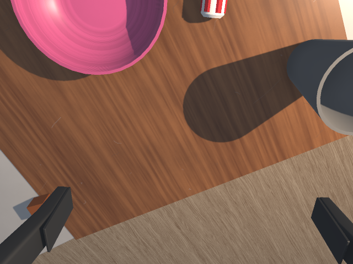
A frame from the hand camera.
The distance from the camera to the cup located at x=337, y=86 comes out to 308 millimeters.
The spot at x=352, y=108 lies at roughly 273 millimeters from the camera.
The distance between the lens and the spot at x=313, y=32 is 311 millimeters.
